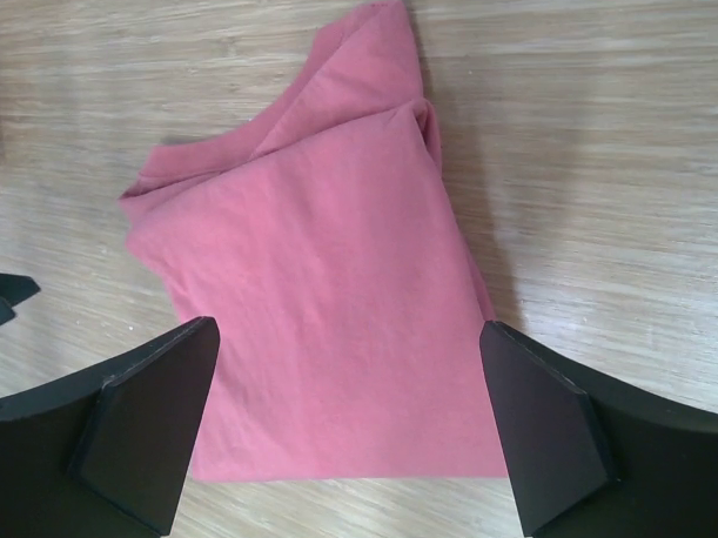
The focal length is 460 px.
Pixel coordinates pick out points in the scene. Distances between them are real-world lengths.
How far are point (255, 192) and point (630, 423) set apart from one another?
231 millimetres

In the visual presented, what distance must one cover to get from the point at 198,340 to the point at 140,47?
28.8 centimetres

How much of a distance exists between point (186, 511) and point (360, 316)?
323 mm

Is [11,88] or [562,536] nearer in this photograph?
[562,536]

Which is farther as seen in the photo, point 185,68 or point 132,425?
point 185,68

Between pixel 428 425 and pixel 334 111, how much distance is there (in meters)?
0.176

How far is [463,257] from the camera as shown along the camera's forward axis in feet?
0.692

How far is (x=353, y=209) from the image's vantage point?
0.794 feet

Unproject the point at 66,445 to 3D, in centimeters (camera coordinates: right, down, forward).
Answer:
(-4.7, 2.8, 7.2)

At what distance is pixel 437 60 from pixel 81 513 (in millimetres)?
235

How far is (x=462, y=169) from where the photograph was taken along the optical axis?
0.243 metres

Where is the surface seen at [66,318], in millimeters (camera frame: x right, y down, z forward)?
(-293, 50, 452)

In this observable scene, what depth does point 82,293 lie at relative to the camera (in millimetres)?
428

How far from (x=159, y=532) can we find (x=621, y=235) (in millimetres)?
216

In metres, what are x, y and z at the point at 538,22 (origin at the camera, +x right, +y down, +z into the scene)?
(0.083, -0.113, 0.212)

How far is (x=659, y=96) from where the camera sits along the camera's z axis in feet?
0.647

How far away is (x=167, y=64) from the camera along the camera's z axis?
0.319 metres

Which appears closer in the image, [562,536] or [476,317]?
[562,536]

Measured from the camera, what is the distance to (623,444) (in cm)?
7.1

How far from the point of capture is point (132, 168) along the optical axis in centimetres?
36.0

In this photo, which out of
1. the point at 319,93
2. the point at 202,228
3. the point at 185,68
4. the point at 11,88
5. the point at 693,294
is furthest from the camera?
the point at 11,88

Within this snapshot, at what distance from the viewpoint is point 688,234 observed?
203 millimetres

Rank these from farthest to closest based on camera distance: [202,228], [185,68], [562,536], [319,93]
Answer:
[185,68] > [202,228] > [319,93] > [562,536]
